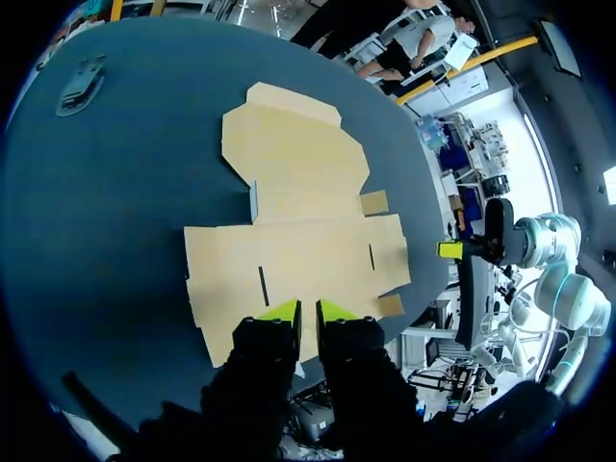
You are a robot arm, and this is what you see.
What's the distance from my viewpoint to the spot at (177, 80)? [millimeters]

184 millimeters.

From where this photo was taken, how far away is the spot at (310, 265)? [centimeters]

25.1 centimeters.

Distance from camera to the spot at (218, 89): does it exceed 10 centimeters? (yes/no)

Yes.

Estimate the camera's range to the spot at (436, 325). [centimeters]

160.3 centimeters.

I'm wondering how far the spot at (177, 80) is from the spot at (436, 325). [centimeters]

239.6 centimeters.

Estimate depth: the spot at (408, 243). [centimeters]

41.2 centimeters.

